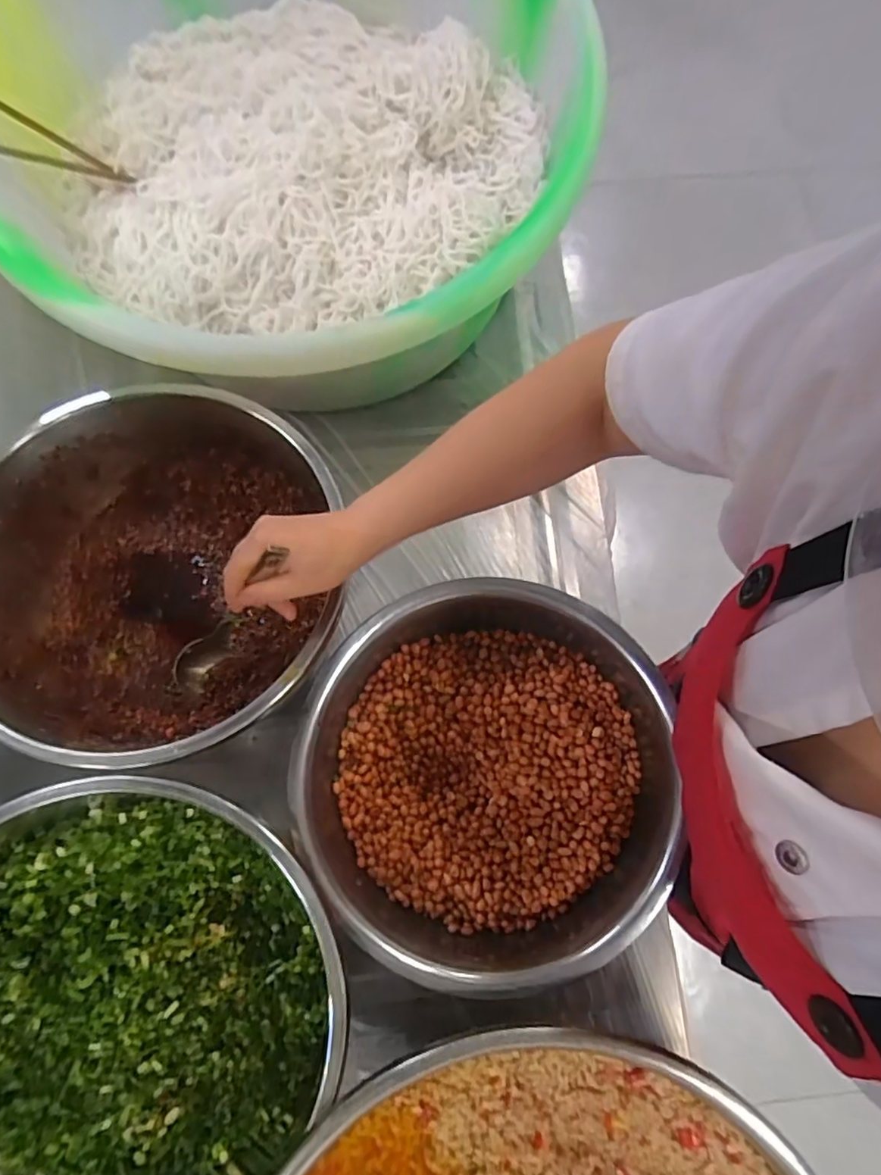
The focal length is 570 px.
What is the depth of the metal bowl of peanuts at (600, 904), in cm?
54.1
